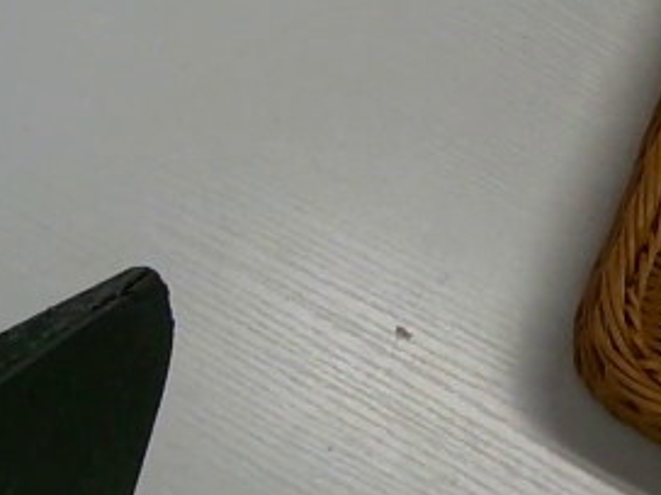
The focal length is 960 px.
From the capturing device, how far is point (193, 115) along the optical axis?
0.412 metres

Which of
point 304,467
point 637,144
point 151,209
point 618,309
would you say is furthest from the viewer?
point 637,144

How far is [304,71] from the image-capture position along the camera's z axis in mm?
424

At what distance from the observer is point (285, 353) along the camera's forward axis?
38.6 centimetres

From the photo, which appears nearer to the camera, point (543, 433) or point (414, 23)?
point (543, 433)

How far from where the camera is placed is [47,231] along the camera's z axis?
1.283 feet

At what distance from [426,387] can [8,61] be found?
0.218 metres

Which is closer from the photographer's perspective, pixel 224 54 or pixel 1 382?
pixel 1 382

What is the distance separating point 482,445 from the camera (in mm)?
382

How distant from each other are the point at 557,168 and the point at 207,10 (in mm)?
171

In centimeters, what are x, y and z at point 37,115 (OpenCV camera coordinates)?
(-11.8, -5.5, 40.5)

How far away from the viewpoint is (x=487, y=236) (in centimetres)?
40.9

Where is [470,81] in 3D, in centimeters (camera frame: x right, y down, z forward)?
(6.5, -7.6, 43.1)

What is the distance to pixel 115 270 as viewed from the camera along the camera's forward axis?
389 millimetres

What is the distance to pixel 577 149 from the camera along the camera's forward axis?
1.398 feet

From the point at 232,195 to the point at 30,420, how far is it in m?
0.297

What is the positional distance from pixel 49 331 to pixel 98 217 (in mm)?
283

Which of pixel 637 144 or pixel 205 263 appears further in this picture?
pixel 637 144

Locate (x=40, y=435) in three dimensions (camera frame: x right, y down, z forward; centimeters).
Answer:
(-3.1, 2.1, 11.2)

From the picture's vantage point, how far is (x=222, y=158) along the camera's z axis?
40.7cm

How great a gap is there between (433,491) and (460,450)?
0.063ft

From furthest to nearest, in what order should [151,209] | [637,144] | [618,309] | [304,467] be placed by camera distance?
[637,144] > [151,209] > [304,467] > [618,309]
